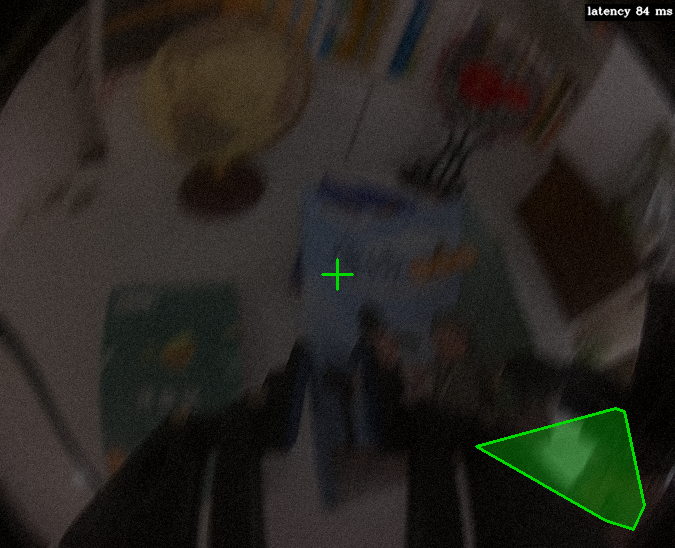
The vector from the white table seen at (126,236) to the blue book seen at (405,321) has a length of thirty-seven centimetres.
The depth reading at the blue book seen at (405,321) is seventeen centimetres.
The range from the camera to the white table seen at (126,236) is twenty-seven centimetres.
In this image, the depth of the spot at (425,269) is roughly nineteen centimetres.
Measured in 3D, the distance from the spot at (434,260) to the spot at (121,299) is thirty-two centimetres.
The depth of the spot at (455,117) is thirty-five centimetres.
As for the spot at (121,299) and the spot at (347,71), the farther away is the spot at (347,71).
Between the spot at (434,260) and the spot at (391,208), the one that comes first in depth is the spot at (434,260).
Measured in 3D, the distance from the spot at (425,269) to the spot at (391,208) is twenty-three centimetres.
